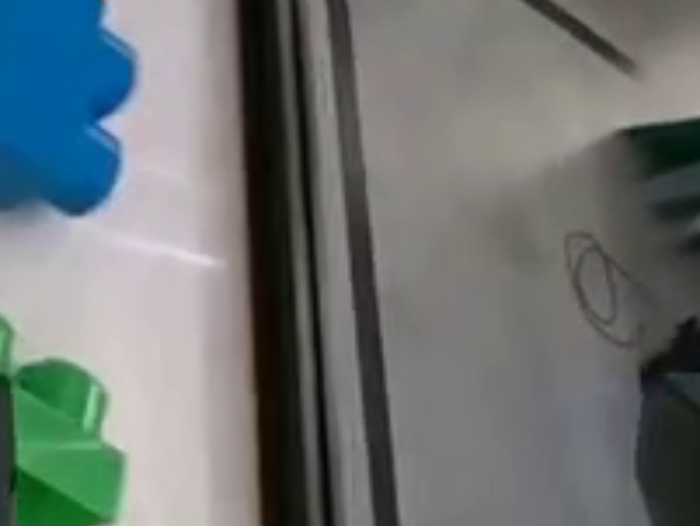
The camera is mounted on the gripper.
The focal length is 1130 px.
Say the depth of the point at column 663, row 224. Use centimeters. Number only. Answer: 321.3
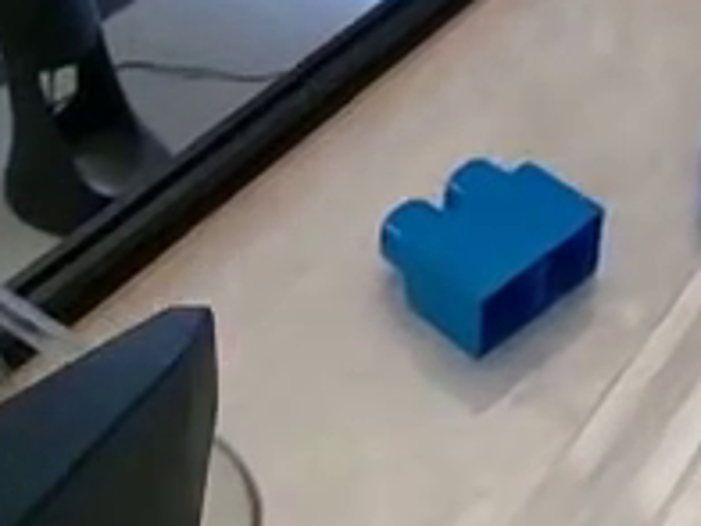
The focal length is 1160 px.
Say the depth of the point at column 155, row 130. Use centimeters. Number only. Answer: 188.4
